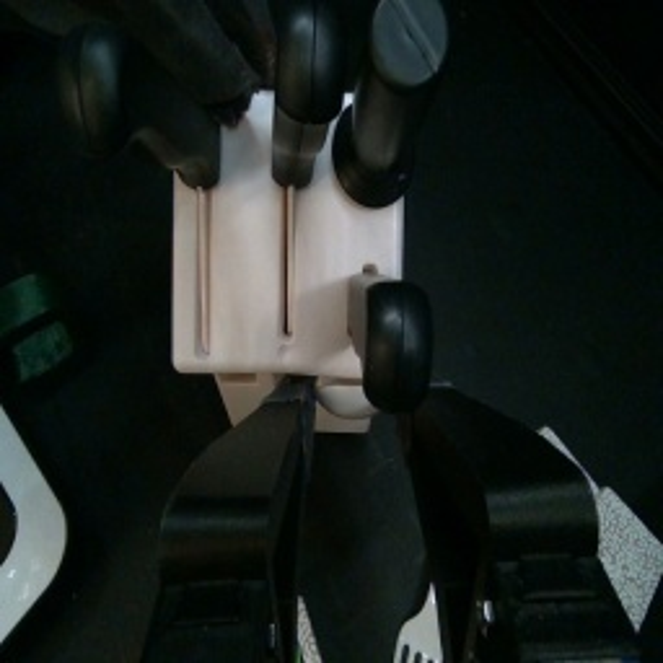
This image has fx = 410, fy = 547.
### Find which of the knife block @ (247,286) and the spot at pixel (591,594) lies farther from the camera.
the knife block @ (247,286)

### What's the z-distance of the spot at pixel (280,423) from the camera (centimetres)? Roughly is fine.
10 cm

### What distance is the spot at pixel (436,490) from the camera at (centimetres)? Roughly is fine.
11 cm

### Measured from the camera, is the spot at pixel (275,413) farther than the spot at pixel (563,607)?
yes

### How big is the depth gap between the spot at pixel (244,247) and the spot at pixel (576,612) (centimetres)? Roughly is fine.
5 cm

